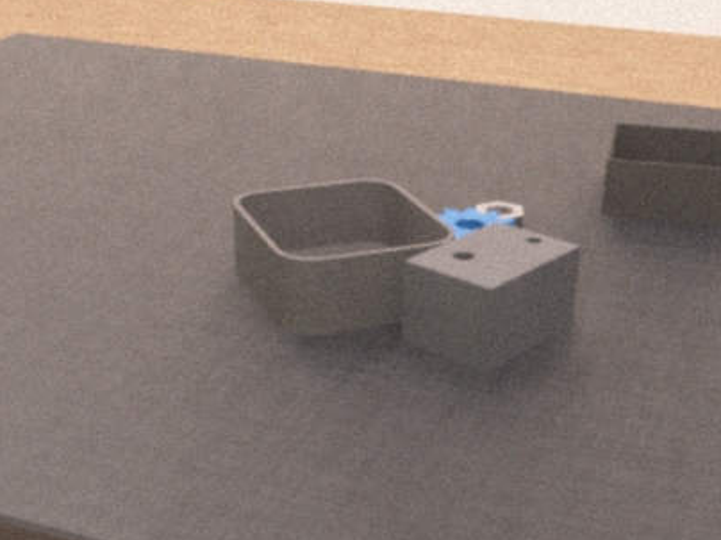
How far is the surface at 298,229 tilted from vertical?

0°

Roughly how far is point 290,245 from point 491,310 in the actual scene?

16.8 centimetres

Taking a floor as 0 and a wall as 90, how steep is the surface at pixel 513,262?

0°

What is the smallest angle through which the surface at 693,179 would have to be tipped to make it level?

90°

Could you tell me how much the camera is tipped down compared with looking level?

22°

